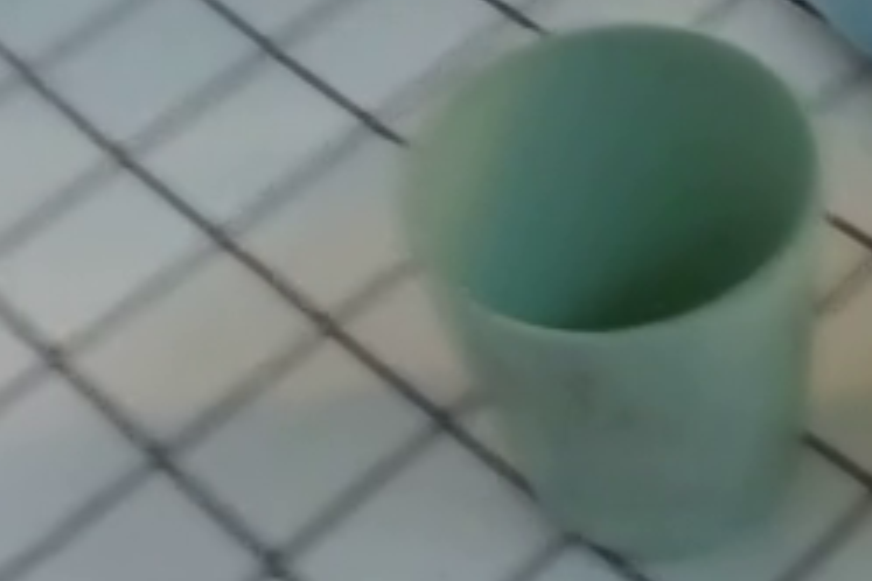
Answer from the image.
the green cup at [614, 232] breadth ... 2.6 inches.
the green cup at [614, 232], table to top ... 3.9 inches.
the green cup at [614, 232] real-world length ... 4.3 inches.
